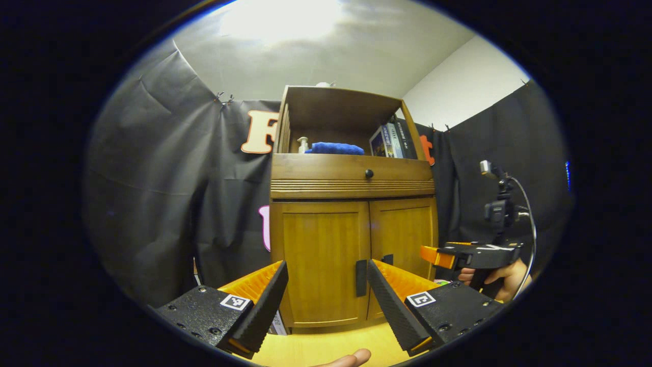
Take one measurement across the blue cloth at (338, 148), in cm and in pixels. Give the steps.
Physical size ≈ 16.8 cm
Edges: (312, 147), (363, 149)
Apparent size = √((363 - 312)² + (149 - 147)²) = 51 px
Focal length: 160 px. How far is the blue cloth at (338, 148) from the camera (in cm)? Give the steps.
Depth = focal length × physical size / apparent size = 160 × 16.8 / 51 = 52.7 cm
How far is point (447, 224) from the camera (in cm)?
94.7
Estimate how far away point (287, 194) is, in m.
0.41
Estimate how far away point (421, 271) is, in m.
0.42
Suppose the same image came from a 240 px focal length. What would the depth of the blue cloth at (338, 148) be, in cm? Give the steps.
Depth = focal length × physical size / apparent size = 240 × 16.8 / 51 = 79.1 cm
